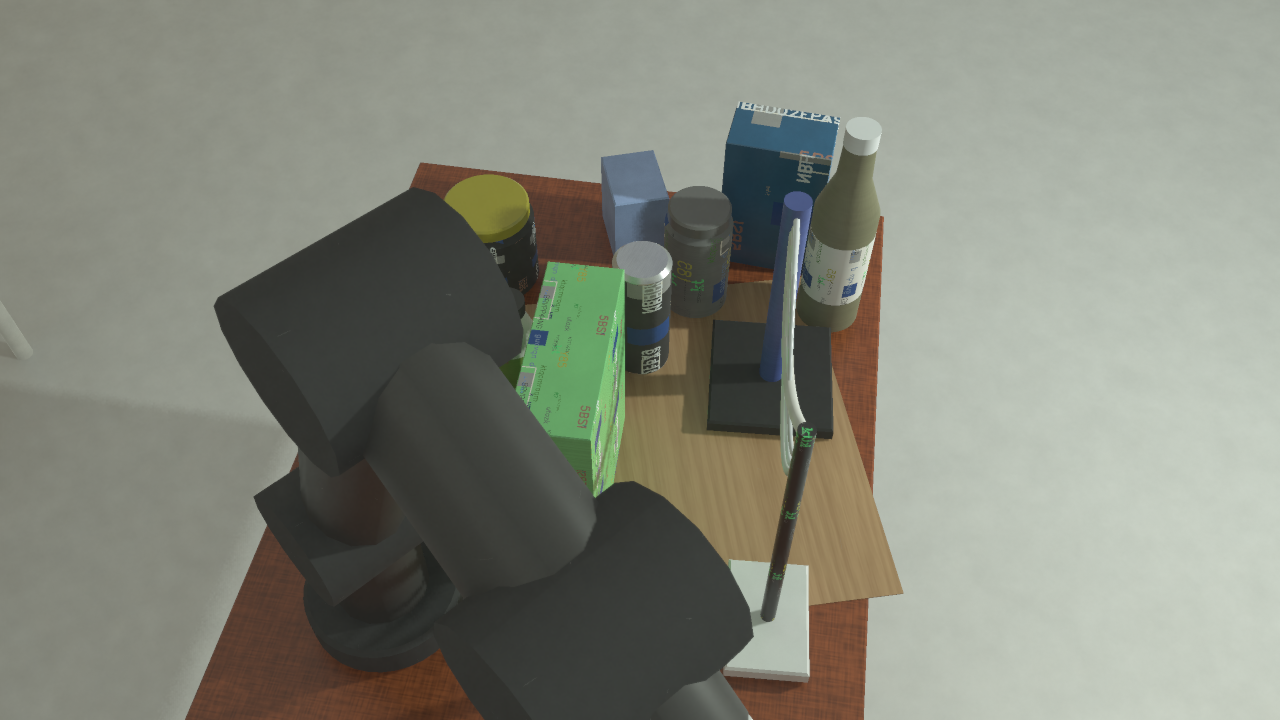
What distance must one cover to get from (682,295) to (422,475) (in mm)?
634

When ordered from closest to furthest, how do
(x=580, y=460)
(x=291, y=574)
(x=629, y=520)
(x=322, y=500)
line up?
(x=629, y=520) < (x=322, y=500) < (x=580, y=460) < (x=291, y=574)

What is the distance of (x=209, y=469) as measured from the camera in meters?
1.815

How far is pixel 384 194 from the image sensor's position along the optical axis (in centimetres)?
221.4

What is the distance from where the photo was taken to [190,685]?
1.590 metres

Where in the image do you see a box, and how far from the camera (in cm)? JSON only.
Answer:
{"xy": [771, 171], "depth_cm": 106.6}

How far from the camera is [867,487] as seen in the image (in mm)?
1002

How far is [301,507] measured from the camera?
2.497ft

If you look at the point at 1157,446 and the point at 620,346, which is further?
the point at 1157,446

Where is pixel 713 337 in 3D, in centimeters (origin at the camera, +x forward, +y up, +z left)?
(109.0, 2.2, -7.1)

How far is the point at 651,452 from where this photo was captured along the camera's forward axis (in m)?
1.024

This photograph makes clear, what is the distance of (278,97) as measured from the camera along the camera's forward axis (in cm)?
239.7

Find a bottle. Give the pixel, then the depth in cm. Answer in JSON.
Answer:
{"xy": [842, 233], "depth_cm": 100.8}

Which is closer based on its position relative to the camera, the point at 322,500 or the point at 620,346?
the point at 322,500

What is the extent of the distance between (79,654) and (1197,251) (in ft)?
6.626

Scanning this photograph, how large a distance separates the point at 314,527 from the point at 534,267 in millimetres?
438

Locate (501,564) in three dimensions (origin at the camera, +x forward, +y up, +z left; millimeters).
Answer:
(474, -86, 58)

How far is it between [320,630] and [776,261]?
468 millimetres

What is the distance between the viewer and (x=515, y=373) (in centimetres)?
100.6
